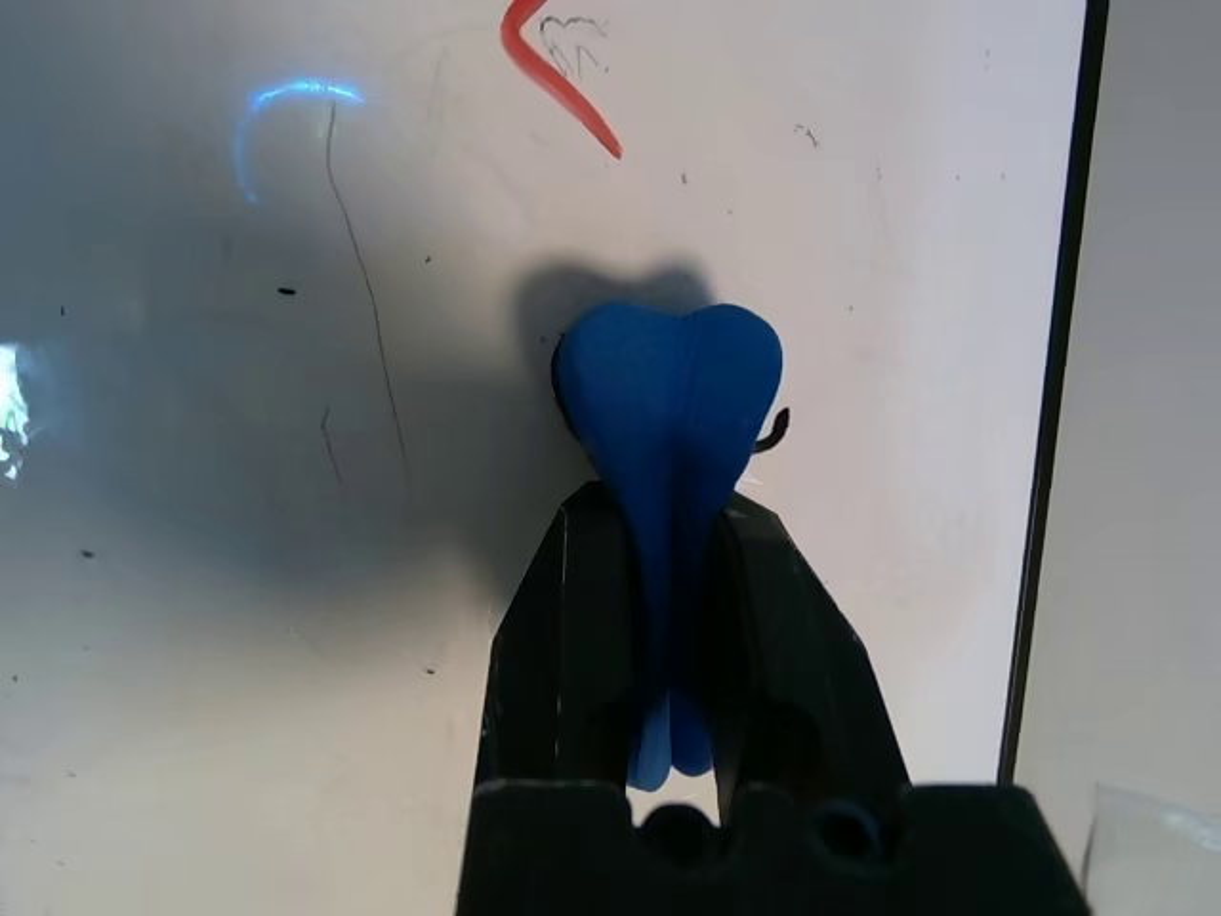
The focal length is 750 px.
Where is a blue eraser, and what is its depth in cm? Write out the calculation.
Location: (674, 401)
Endpoints: (668, 312), (668, 771)
Size in pixels = 771 - 312 = 459 px
True size ≈ 6.8 cm
Distance from the camera = focal length * true size / size in pixels = 750 * 6.8 / 459 = 11.1 cm
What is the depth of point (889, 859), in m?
0.060
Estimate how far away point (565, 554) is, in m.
0.097
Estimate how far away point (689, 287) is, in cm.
12.6
